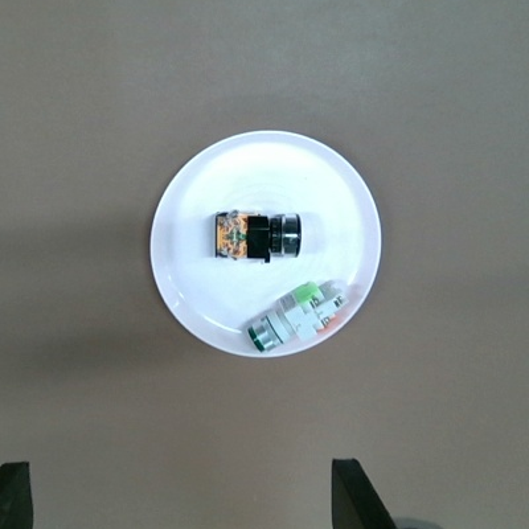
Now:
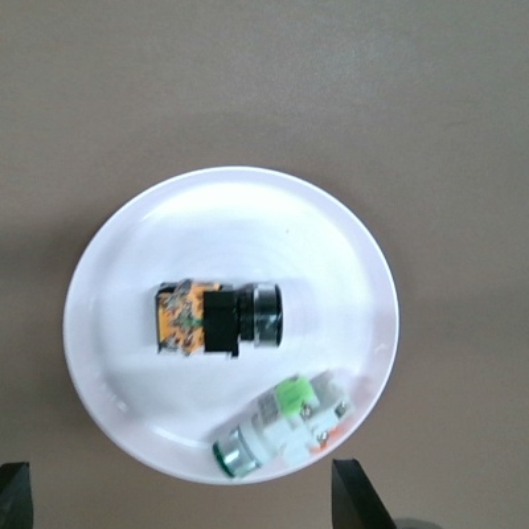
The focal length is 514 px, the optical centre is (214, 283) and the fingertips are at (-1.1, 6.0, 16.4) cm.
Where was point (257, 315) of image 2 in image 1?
[283, 233]
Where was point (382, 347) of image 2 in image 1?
[369, 263]
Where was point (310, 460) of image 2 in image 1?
[316, 341]
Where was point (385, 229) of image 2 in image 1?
[375, 180]
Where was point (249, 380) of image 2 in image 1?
[275, 284]
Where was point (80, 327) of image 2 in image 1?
[161, 240]
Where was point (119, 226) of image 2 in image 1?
[190, 172]
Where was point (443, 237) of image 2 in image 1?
[416, 188]
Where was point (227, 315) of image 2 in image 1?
[263, 232]
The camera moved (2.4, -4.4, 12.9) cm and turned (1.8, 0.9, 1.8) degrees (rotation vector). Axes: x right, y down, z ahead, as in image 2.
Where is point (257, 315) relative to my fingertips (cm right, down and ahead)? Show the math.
In image 1: (283, 233)
Lens distortion: small
Without the rotation = (283, 233) rotated by (-1.8, -0.9, -1.8) degrees = (273, 247)
Disparity in y = 247 − 315 = -68 px
Pixels from centre = 247 − 283 = -36 px
Depth = (focal length × move down − pixels from centre × move ahead) / disparity = (514 × (-4.4) − (-36) × 12.9) / (-68) = (-2261.6 − (-464.4)) / (-68) = -1797.2 / (-68) = 26.4 cm
Right of the camera = (x − centre x) × depth / focal length = (257 − 214) × 26.4 / 514 = 2.2 cm
Down from the camera = (y − centre y) × depth / focal length = (315 − 283) × 26.4 / 514 = 1.6 cm
Offset = (right, down, depth) − fingertips = (2.2, 1.6, 26.4) − (-1.1, 6.0, 16.4) = (3.3, -4.4, 10.0) cm
Would the fingertips close on that exact spot? no
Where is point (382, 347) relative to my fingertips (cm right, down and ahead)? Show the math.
In image 1: (369, 263)
Lens distortion: small
Without the rotation = (369, 263) rotated by (-1.8, -0.9, -1.8) degrees = (360, 275)
Disparity in y = 275 − 347 = -72 px
Pixels from centre = 275 − 283 = -8 px
Depth = (focal length × move down − pixels from centre × move ahead) / disparity = (514 × (-4.4) − (-8) × 12.9) / (-72) = (-2261.6 − (-103.2)) / (-72) = -2158.4 / (-72) = 30.0 cm
Right of the camera = (x − centre x) × depth / focal length = (382 − 214) × 30.0 / 514 = 9.8 cm
Down from the camera = (y − centre y) × depth / focal length = (347 − 283) × 30.0 / 514 = 3.7 cm
Offset = (right, down, depth) − fingertips = (9.8, 3.7, 30.0) − (-1.1, 6.0, 16.4) = (10.9, -2.3, 13.6) cm
Would the fingertips close on that exact spot? no
